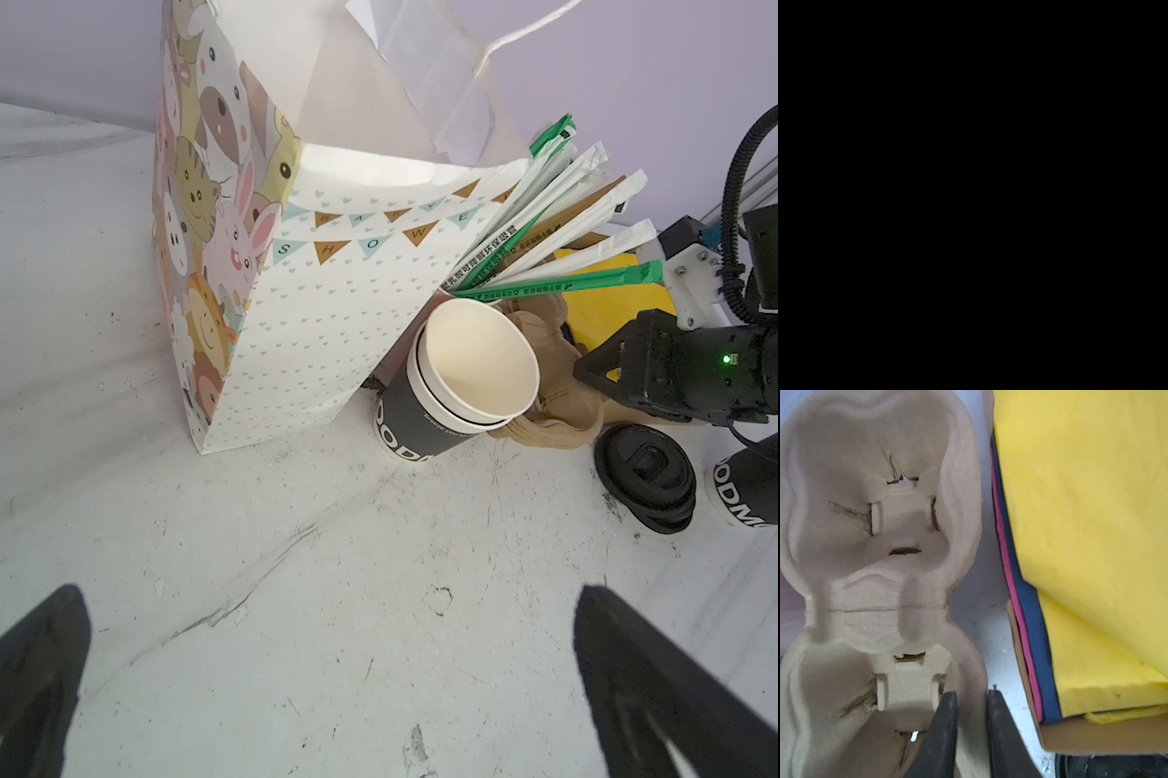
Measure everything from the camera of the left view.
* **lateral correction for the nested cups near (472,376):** Right.
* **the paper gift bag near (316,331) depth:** 27 centimeters.
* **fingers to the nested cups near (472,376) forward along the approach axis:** 27 centimeters.
